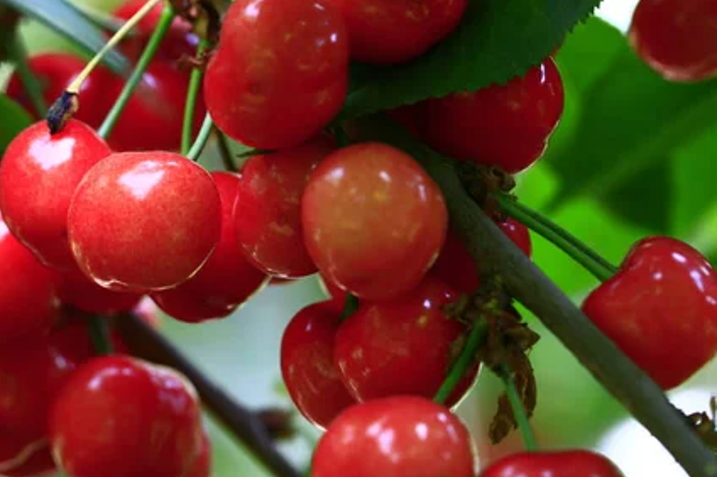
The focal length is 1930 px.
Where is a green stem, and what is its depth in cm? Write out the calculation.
Position in the image: (137, 71)
Opposite edges: (102, 137), (173, 9)
Size in the image = √((173 − 102)² + (137 − 9)²) = 146 px
True size ≈ 2.1 cm
Depth = focal length × true size / size in the image = 1930 × 2.1 / 146 = 27.8 cm
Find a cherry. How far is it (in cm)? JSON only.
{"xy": [278, 66], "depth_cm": 24.8}
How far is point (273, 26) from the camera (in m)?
0.249
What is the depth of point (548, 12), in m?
0.267
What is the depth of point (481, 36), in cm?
26.3
